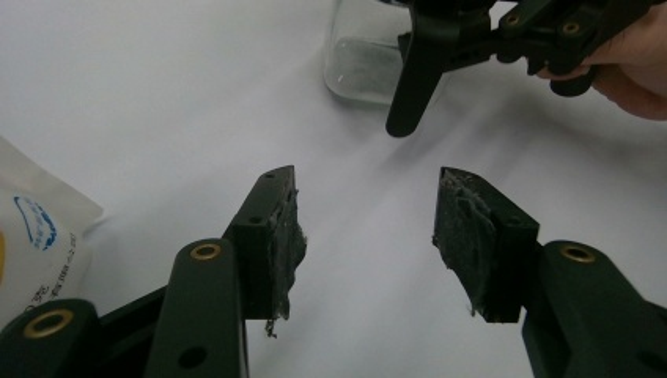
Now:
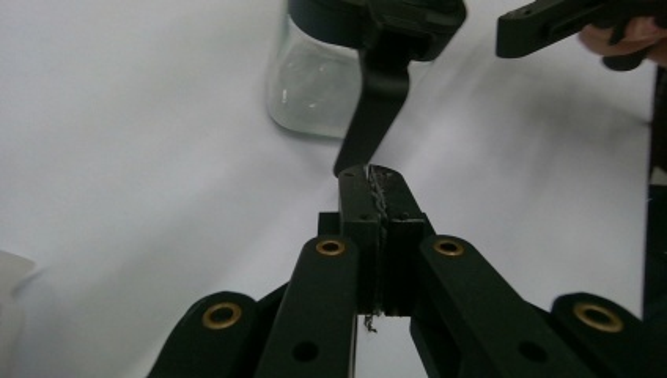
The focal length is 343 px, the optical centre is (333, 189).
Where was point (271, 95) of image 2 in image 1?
[323, 66]
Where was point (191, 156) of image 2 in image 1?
[245, 120]
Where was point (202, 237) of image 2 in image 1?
hidden
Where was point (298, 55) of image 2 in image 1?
[351, 28]
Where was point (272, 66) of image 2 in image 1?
[325, 39]
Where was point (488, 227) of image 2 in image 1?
hidden
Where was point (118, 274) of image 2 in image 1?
[175, 226]
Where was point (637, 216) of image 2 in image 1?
out of view
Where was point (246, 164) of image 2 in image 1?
[298, 131]
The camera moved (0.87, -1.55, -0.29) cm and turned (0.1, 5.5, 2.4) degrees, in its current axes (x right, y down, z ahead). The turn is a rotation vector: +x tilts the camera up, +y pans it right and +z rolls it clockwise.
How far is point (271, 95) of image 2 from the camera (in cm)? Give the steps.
Same point in image 1: (323, 66)
Lens distortion: small
With the camera's turn undone = (323, 66) rotated by (-0.1, -5.5, -2.4) degrees = (285, 67)
Shift in y = 67 - 95 = -28 px
Pixels from centre = 67 - 189 = -122 px
Depth = (focal length * move down - pixels from centre * move ahead) / shift = (343 * (-1.55) - (-122) * (-0.29)) / (-28) = (-531.65 - 35.38) / (-28) = -567.03 / (-28) = 20.3 cm
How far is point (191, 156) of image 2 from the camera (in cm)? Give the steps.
Same point in image 1: (245, 120)
Lens distortion: small
With the camera's turn undone = (245, 120) rotated by (-0.1, -5.5, -2.4) degrees = (206, 123)
Shift in y = 123 - 156 = -33 px
Pixels from centre = 123 - 189 = -66 px
Depth = (focal length * move down - pixels from centre * move ahead) / shift = (343 * (-1.55) - (-66) * (-0.29)) / (-33) = (-531.65 - 19.14) / (-33) = -550.79 / (-33) = 16.7 cm
